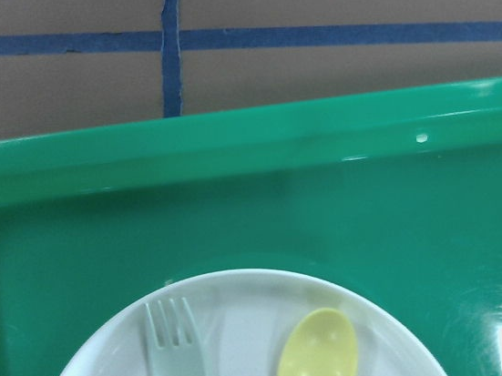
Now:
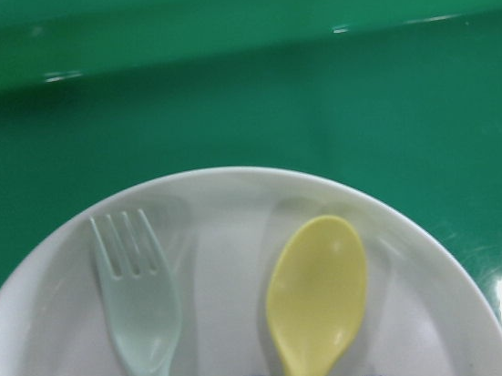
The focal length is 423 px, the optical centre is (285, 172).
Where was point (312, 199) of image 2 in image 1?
[315, 293]
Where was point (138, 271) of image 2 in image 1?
[177, 343]
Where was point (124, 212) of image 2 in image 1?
[171, 299]
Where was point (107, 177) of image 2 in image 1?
[155, 264]
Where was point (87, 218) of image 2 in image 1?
[143, 303]
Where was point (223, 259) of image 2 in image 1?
[243, 334]
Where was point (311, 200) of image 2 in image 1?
[313, 293]
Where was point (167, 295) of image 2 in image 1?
[198, 362]
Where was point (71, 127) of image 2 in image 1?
[130, 224]
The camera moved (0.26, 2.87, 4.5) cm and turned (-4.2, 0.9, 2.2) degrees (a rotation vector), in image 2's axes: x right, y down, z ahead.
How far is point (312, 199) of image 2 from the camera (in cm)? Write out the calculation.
In image 1: (315, 293)
Lens distortion: small
Without the rotation = (315, 293) rotated by (4.2, -0.9, -2.2) degrees = (312, 259)
Parallax in y = 259 - 199 = 60 px
Pixels from centre = 259 - 172 = 87 px
Depth = (focal length × move down - pixels from centre × move ahead) / parallax = (423 × 2.87 - 87 × 4.5) / 60 = (1214.01 - 391.5) / 60 = 822.51 / 60 = 13.7 cm
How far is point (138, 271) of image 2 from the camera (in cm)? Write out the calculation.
In image 1: (177, 343)
Lens distortion: small
Without the rotation = (177, 343) rotated by (4.2, -0.9, -2.2) degrees = (179, 313)
Parallax in y = 313 - 271 = 42 px
Pixels from centre = 313 - 172 = 141 px
Depth = (focal length × move down - pixels from centre × move ahead) / parallax = (423 × 2.87 - 141 × 4.5) / 42 = (1214.01 - 634.5) / 42 = 579.51 / 42 = 13.8 cm
